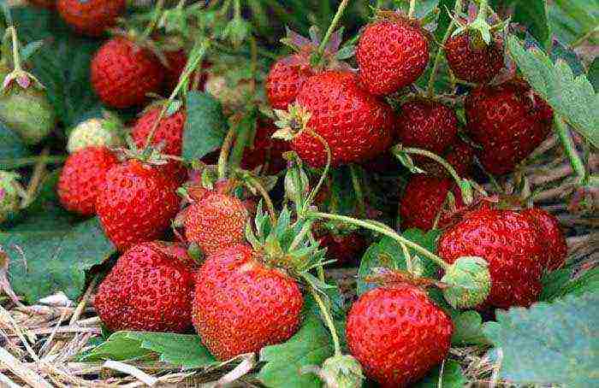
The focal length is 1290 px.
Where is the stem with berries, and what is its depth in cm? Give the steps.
Location: (381, 231)
Opposite edges: (309, 210), (447, 265)
Span in pixels = sqrt((447 - 309)^2 + (265 - 210)^2) = 149 px
Physical span: about 4.7 cm
Distance from the camera = focal length * physical span / span in pixels = 1290 * 4.7 / 149 = 40.7 cm
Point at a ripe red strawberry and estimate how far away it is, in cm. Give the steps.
Location: (244, 303)
Opposite edges: (196, 282), (297, 328)
Span in pixels = sqrt((297 - 196)^2 + (328 - 282)^2) = 111 px
Physical span: about 3.4 cm
Distance from the camera = focal length * physical span / span in pixels = 1290 * 3.4 / 111 = 39.5 cm
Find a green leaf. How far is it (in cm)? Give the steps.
Location: (153, 345)
Opposite edges: (80, 357), (215, 359)
Span in pixels = sqrt((215 - 80)^2 + (359 - 357)^2) = 135 px
Physical span: about 4.3 cm
Distance from the camera = focal length * physical span / span in pixels = 1290 * 4.3 / 135 = 41.1 cm
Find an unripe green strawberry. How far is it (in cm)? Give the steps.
Location: (96, 134)
Opposite edges: (68, 139), (123, 128)
Span in pixels = sqrt((123 - 68)^2 + (139 - 128)^2) = 56 px
Physical span: about 2.3 cm
Distance from the camera = focal length * physical span / span in pixels = 1290 * 2.3 / 56 = 53.0 cm
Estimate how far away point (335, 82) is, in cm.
43.8
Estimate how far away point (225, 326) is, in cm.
39.9
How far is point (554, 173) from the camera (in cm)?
53.2
